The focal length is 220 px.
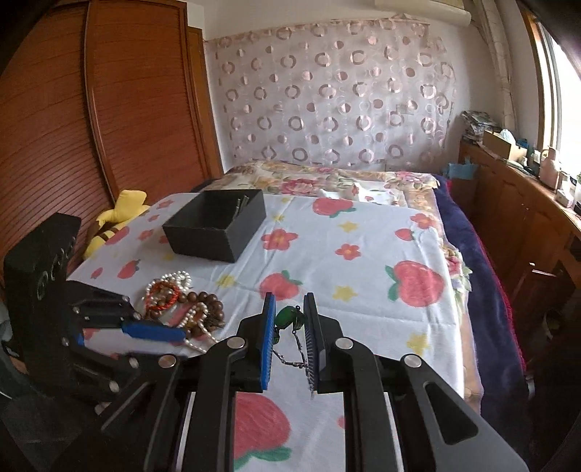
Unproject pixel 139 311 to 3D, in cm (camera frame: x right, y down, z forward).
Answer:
(-19.9, 8.8, 24.0)

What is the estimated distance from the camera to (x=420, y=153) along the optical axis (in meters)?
1.692

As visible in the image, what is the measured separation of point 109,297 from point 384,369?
0.226 metres

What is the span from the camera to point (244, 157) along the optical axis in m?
2.305

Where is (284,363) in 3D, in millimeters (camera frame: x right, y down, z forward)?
(-5, 109, 185)

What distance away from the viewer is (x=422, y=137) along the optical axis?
160.3 centimetres

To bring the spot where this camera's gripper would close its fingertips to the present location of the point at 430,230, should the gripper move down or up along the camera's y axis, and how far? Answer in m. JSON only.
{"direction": "up", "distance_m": 0.060}

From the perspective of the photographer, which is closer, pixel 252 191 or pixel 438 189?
pixel 252 191

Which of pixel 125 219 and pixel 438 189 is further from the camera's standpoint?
pixel 438 189

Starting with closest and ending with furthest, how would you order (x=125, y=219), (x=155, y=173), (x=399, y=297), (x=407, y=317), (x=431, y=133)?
(x=407, y=317) < (x=399, y=297) < (x=125, y=219) < (x=155, y=173) < (x=431, y=133)

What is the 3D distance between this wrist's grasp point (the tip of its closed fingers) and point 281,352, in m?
0.094

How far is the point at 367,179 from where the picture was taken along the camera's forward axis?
48.24 inches

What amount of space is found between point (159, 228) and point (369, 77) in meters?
2.020

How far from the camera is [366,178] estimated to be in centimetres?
123.4

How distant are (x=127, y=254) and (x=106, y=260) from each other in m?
0.065

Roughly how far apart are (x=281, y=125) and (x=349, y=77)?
826mm

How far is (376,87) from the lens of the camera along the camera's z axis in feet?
4.918

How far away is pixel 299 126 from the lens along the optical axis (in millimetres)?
1943

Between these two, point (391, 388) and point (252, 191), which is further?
point (252, 191)

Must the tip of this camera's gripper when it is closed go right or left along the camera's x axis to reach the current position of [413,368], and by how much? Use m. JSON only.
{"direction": "right", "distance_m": 0.041}

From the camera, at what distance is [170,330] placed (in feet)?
0.551

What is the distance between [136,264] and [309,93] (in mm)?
2045

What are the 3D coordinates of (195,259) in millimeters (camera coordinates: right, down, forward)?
(-147, 23, 328)

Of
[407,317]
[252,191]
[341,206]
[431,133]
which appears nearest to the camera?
[407,317]

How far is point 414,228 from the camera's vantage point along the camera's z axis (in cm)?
33.5

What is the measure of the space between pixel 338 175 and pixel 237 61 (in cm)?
167.8

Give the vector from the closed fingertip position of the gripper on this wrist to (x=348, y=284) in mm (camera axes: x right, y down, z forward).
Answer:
(69, 10, 129)
